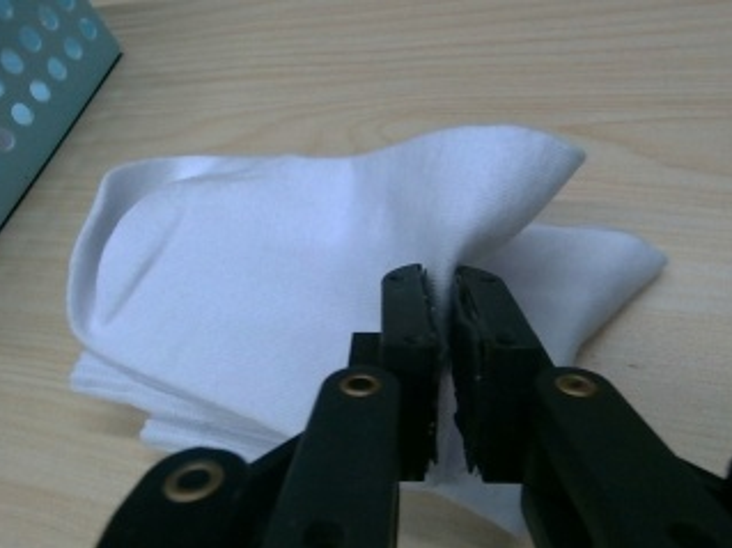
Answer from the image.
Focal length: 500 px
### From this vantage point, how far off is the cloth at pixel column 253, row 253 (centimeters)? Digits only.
16.5

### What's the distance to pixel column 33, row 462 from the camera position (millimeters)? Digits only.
165

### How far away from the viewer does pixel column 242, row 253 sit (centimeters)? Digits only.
16.6

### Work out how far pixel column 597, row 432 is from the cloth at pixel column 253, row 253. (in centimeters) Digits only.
12.7

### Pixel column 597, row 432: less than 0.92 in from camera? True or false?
False.

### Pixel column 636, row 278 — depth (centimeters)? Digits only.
13.1

